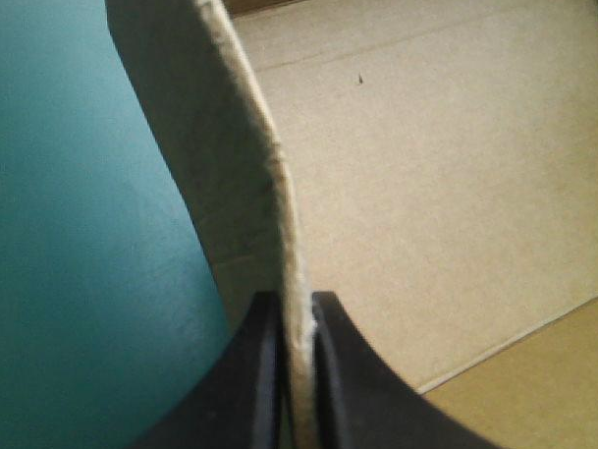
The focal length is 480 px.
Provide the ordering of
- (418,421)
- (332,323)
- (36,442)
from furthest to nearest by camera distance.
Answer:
(36,442) → (332,323) → (418,421)

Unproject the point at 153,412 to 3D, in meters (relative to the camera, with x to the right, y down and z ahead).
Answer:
(-0.101, 0.131, 0.347)

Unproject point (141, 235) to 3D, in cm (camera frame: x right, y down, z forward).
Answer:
(-12.3, 0.8, 38.0)

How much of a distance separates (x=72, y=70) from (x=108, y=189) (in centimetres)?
11.6

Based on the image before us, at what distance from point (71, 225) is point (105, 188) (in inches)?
1.51

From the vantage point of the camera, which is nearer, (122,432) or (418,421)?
(418,421)

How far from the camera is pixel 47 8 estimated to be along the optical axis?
0.427 meters

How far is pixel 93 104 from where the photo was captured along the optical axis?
1.332 feet

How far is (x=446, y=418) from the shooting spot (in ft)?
0.223

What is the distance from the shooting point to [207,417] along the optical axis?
0.070 metres

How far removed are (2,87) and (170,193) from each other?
6.52 inches

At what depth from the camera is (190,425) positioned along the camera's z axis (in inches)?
2.68

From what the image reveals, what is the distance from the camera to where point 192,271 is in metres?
0.378

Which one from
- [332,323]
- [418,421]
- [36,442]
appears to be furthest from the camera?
[36,442]

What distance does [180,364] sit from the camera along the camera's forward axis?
35.8cm

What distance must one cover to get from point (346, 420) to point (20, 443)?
0.344 m

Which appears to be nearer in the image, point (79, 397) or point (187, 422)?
point (187, 422)

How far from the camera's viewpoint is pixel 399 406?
0.072m

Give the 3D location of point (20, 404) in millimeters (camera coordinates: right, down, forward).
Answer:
(-188, 121, 335)

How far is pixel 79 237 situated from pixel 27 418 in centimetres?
12.7

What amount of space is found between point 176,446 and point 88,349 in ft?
1.063

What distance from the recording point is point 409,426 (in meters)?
0.066

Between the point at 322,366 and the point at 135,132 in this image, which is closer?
the point at 322,366
